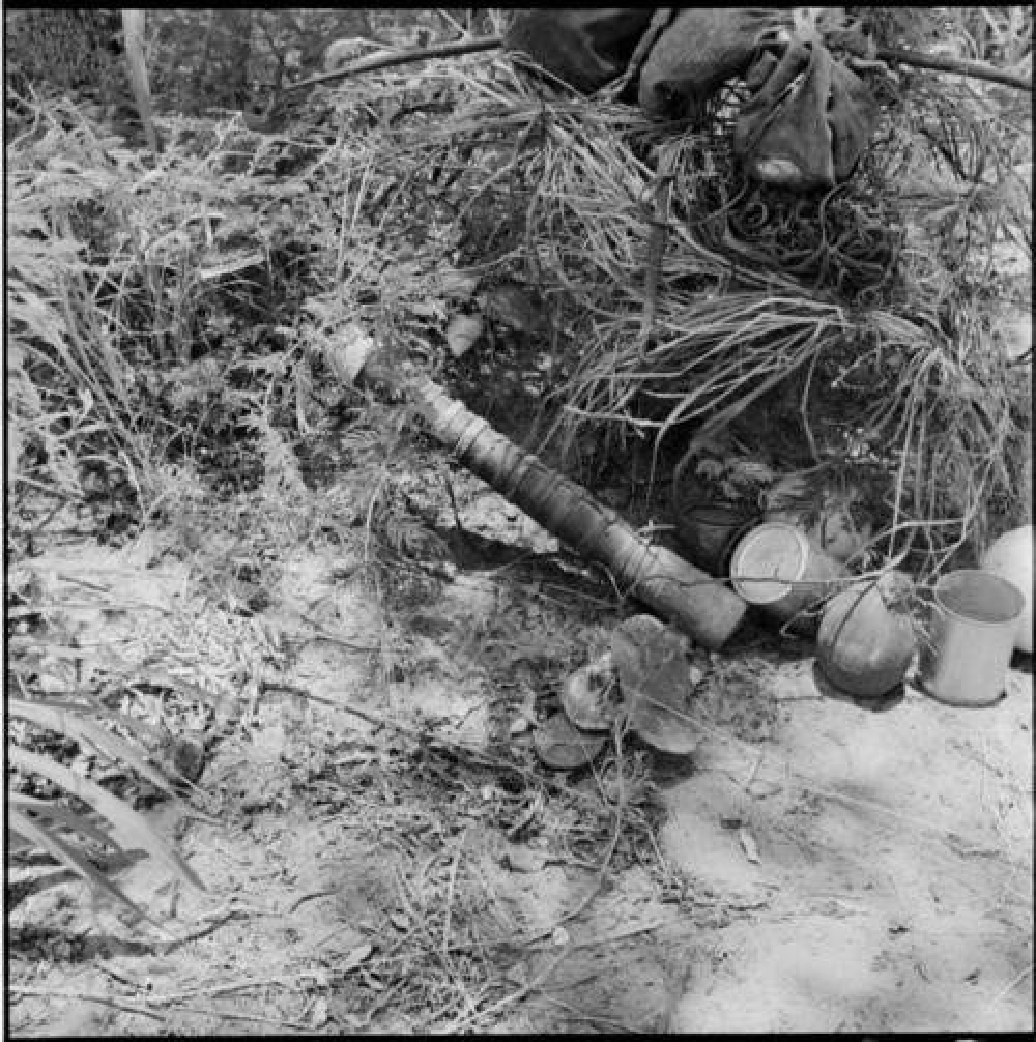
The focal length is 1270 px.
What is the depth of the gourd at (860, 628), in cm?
309.4
